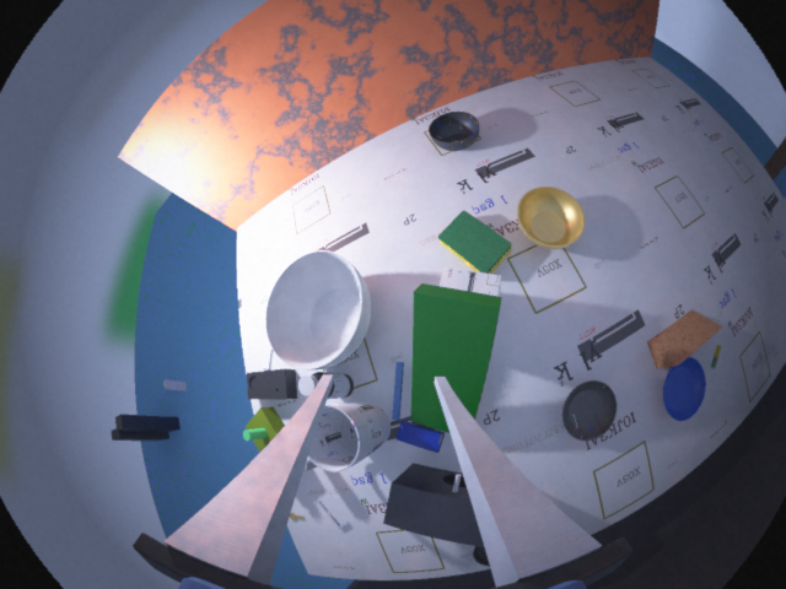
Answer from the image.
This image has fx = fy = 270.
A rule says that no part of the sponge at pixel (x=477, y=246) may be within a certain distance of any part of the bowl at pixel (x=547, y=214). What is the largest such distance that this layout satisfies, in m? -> 0.03
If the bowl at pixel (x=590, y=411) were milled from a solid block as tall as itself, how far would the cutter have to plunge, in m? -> 0.02
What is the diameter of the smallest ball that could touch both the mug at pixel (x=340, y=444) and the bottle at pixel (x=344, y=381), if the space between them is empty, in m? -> 0.02
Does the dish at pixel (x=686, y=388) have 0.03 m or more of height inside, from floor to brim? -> nope
